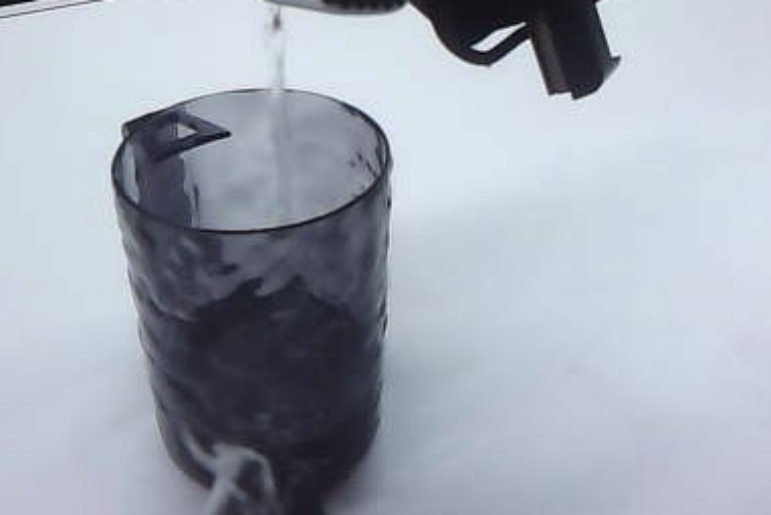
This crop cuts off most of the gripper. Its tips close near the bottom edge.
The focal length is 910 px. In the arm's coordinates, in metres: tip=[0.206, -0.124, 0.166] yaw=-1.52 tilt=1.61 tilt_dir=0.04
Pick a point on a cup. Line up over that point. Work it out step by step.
Cup: at (255, 283)
Where the gripper would land: below the image
Offset right in the image ≈ -0.021 m
Offset up in the image ≈ 0.119 m
Image right, in the arm's axes = (cos(yaw), sin(yaw)) = (cos(-1.52), sin(-1.52)) = (0.051, -0.999)
Image up, in the arm's axes = (-sin(yaw), cos(yaw)) = (0.999, 0.051)
Move = offset right × image right + offset up × image up = -0.021 × (0.051, -0.999) + 0.119 × (0.999, 0.051) = (0.118, 0.027) m
Target = tip + move = (0.206, -0.124) + (0.118, 0.027) = (0.324, -0.097) m
Length of the move = √(0.118² + 0.027²) = 0.121 m
Lined up before the move (within 0.02 m)? 0.121 ≥ 0.02, so no
